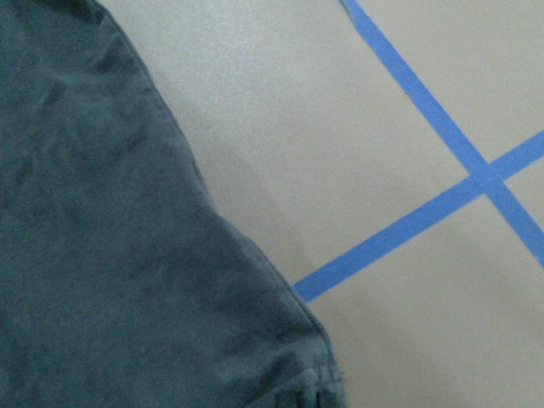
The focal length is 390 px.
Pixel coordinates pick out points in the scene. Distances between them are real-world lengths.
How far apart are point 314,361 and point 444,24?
0.574 feet

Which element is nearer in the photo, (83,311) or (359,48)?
(83,311)

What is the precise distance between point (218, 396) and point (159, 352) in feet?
0.097

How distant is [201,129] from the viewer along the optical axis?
194 mm

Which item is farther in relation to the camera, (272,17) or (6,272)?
(272,17)

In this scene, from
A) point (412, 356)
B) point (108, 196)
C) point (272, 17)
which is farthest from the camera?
point (272, 17)

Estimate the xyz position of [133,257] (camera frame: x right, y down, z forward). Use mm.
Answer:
(-61, 24, 170)

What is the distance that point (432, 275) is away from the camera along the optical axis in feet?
0.548

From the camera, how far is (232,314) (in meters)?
0.160

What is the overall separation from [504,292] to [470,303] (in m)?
0.015

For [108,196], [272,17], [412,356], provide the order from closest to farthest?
[412,356]
[108,196]
[272,17]

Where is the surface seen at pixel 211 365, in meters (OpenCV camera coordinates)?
(-0.024, 0.065, 0.155)

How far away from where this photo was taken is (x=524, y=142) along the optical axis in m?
0.180

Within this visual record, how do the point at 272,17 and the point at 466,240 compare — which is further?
the point at 272,17

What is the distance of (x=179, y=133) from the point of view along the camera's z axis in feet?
0.606

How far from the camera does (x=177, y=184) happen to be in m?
0.175

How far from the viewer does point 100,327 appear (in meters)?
0.163

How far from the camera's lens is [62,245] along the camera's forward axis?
0.577 ft

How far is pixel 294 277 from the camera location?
17.1 centimetres

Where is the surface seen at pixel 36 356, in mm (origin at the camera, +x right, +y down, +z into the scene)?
(-99, 65, 164)

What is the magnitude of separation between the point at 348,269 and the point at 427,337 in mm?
42

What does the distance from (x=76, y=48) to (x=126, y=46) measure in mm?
28

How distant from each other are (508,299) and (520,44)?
0.125m
